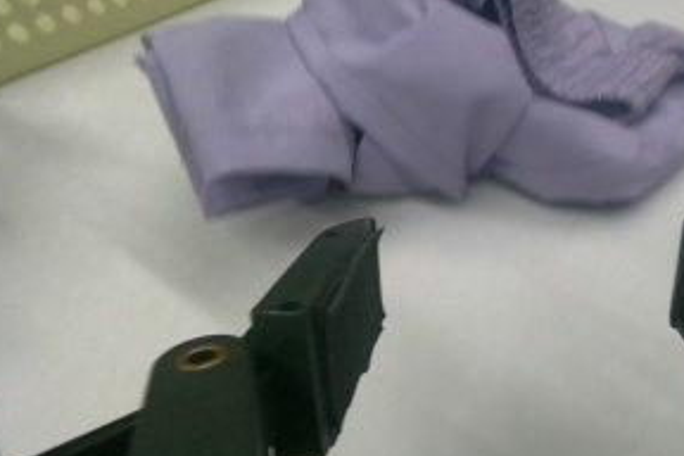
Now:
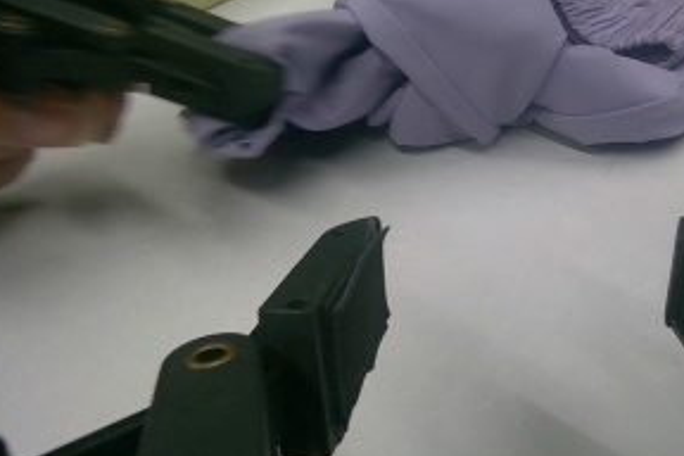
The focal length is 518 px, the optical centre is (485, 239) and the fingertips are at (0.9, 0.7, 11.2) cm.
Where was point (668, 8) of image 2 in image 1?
[628, 62]
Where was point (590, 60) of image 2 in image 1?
[552, 117]
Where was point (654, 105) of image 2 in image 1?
[613, 164]
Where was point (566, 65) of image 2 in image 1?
[531, 123]
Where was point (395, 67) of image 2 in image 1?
[354, 117]
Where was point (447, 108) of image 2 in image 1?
[407, 160]
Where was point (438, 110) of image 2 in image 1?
[396, 162]
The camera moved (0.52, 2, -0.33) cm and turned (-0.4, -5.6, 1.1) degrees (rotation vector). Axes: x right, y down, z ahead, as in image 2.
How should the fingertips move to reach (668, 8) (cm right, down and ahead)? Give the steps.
Match in image 1: (628, 62)
Lens distortion: small
Corrected for the turn = (628, 62) rotated by (0.4, 5.6, -1.1) degrees = (681, 49)
Parallax in y = 49 - 8 = 41 px
Pixels from centre = 49 - 239 = -190 px
Depth = (focal length * move down - pixels from centre * move ahead) / parallax = (518 * 2 - (-190) * (-0.33)) / 41 = (1036 - 62.7) / 41 = 973.3 / 41 = 23.7 cm
Right of the camera = (x - centre x) * depth / focal length = (668 - 485) * 23.7 / 518 = 8.4 cm
Down from the camera = (y - centre y) * depth / focal length = (8 - 239) * 23.7 / 518 = -10.6 cm
From the fingertips = (right, down, depth) - fingertips = (8.4, -10.6, 23.7) - (0.9, 0.7, 11.2) = (7.5, -11.3, 12.5) cm
Between the fingers? no
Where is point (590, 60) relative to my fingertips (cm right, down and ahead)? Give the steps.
Match in image 1: (552, 117)
Lens distortion: small
Corrected for the turn = (552, 117) rotated by (0.4, 5.6, -1.1) degrees = (602, 109)
Parallax in y = 109 - 60 = 49 px
Pixels from centre = 109 - 239 = -130 px
Depth = (focal length * move down - pixels from centre * move ahead) / parallax = (518 * 2 - (-130) * (-0.33)) / 49 = (1036 - 42.9) / 49 = 993.1 / 49 = 20.3 cm
Right of the camera = (x - centre x) * depth / focal length = (590 - 485) * 20.3 / 518 = 4.1 cm
Down from the camera = (y - centre y) * depth / focal length = (60 - 239) * 20.3 / 518 = -7.0 cm
From the fingertips = (right, down, depth) - fingertips = (4.1, -7.0, 20.3) - (0.9, 0.7, 11.2) = (3.2, -7.7, 9.1) cm
Between the fingers? no
